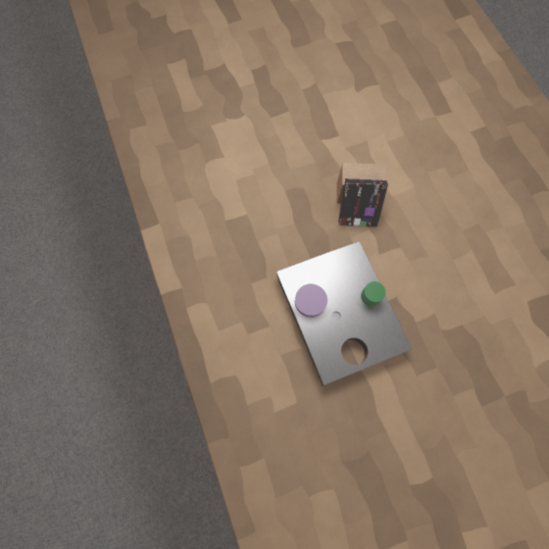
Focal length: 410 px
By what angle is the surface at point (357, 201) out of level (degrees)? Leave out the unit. 62
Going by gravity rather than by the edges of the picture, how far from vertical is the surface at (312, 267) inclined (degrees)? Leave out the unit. 90
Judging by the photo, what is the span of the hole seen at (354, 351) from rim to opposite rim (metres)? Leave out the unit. 0.038
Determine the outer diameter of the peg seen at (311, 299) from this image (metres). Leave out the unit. 0.048
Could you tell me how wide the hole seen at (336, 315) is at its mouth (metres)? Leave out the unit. 0.014
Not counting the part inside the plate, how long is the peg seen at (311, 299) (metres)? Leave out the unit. 0.012
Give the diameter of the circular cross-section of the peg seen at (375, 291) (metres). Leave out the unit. 0.030
